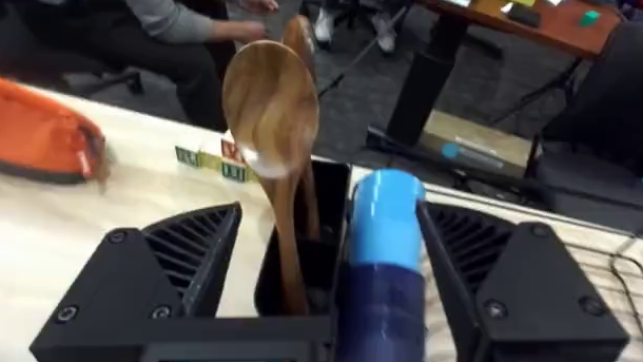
Q1. Tell me the distance from the camera to point (268, 347). (in cm)
A1. approximately 10.6 cm

Q2. Need depth of point (531, 311) from the camera. (in cm)
A2. approximately 11.8 cm

Q3. Guess how far point (411, 100) is from the lens. (in cm)
A3. approximately 154.5 cm

